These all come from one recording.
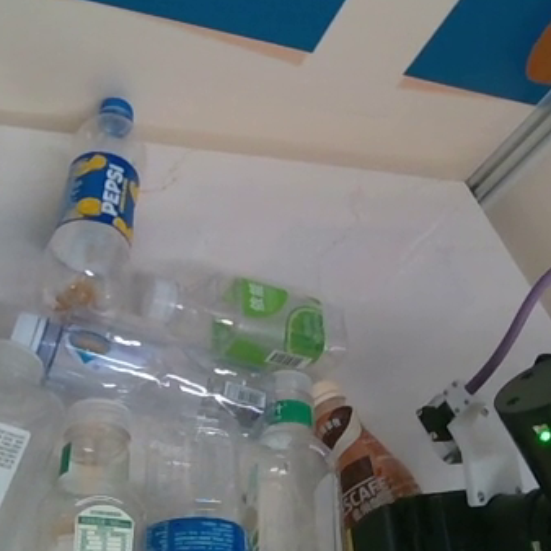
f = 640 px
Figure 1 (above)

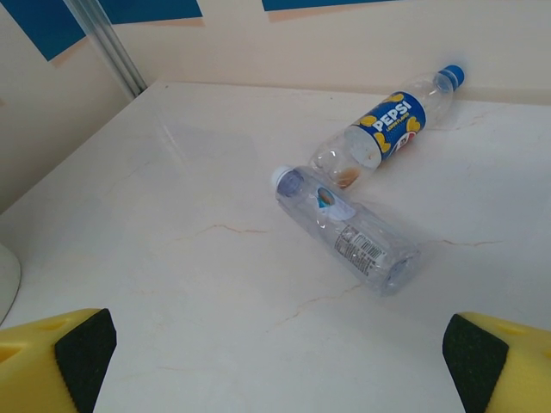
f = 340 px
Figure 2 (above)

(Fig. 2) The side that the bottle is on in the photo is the right.
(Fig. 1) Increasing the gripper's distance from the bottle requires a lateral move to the right.
